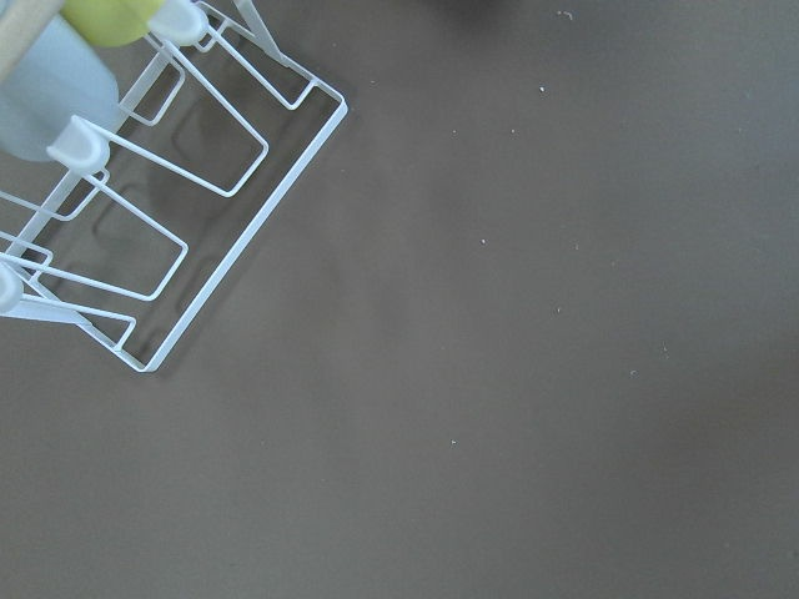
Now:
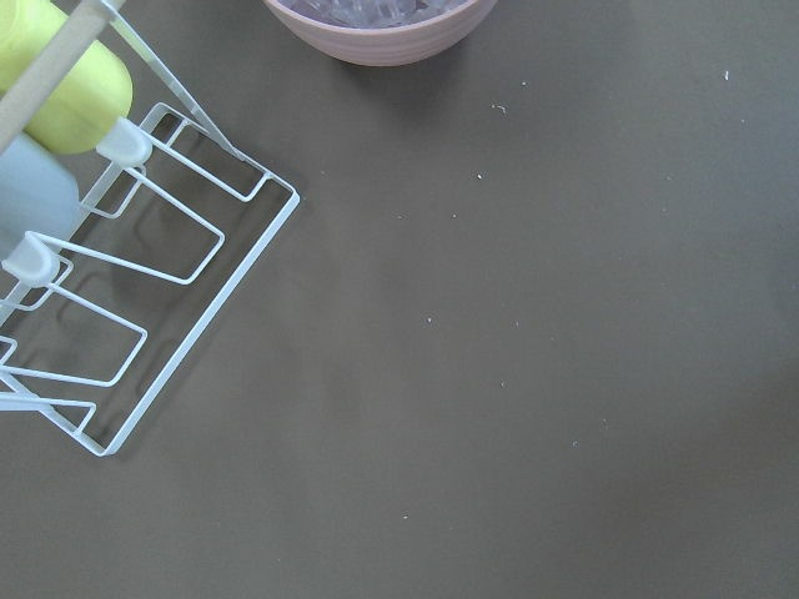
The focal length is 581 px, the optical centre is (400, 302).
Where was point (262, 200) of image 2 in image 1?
[308, 109]
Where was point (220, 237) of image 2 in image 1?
[264, 147]
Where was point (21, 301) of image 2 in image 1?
[59, 208]
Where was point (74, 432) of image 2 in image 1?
[113, 347]
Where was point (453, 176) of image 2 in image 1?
[514, 88]
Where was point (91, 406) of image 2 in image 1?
[131, 320]
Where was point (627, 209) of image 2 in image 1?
[700, 127]
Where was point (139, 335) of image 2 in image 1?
[179, 248]
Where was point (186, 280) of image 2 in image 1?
[228, 192]
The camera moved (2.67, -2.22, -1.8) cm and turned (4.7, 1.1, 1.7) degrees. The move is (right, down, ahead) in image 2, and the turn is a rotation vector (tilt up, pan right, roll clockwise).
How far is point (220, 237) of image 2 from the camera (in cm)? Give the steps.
In image 1: (264, 147)
Lens distortion: small
With the camera's turn undone = (264, 147) rotated by (-4.7, -1.1, -1.7) degrees = (251, 201)
Shift in y = 201 - 237 = -36 px
Pixels from centre = 201 - 302 = -101 px
Depth = (focal length * move down - pixels from centre * move ahead) / shift = (581 * (-2.22) - (-101) * (-1.8)) / (-36) = (-1289.82 - 181.8) / (-36) = -1471.62 / (-36) = 40.9 cm
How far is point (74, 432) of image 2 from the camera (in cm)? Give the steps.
In image 1: (113, 347)
Lens distortion: small
With the camera's turn undone = (113, 347) rotated by (-4.7, -1.1, -1.7) degrees = (98, 405)
Shift in y = 405 - 432 = -27 px
Pixels from centre = 405 - 302 = 103 px
Depth = (focal length * move down - pixels from centre * move ahead) / shift = (581 * (-2.22) - 103 * (-1.8)) / (-27) = (-1289.82 - (-185.4)) / (-27) = -1104.42 / (-27) = 40.9 cm
